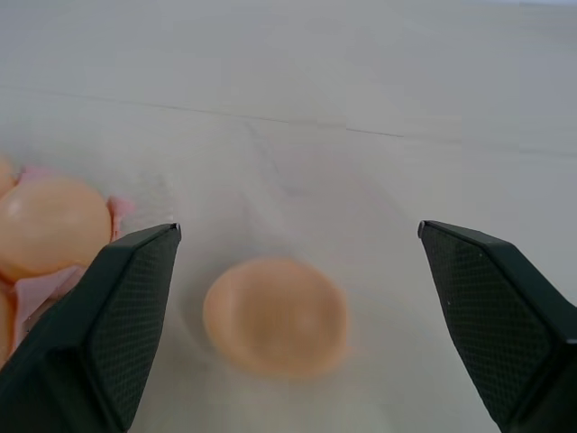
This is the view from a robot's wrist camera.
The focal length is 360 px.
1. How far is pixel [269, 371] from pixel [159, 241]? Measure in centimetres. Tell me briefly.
Best guess: 6.2 cm.
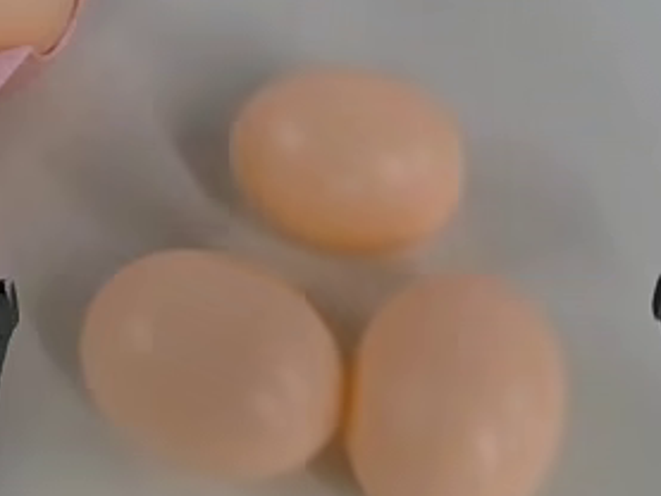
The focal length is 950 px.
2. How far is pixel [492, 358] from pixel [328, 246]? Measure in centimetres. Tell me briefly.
Best guess: 4.5 cm.
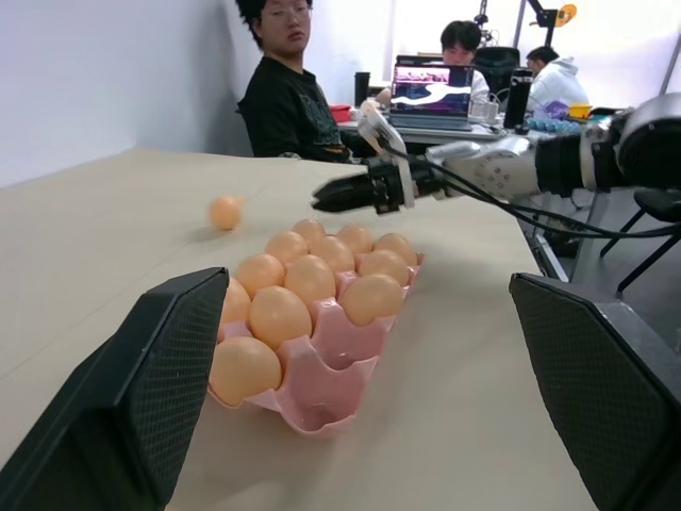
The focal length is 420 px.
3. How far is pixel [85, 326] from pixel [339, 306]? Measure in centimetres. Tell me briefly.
Best guess: 20.6 cm.
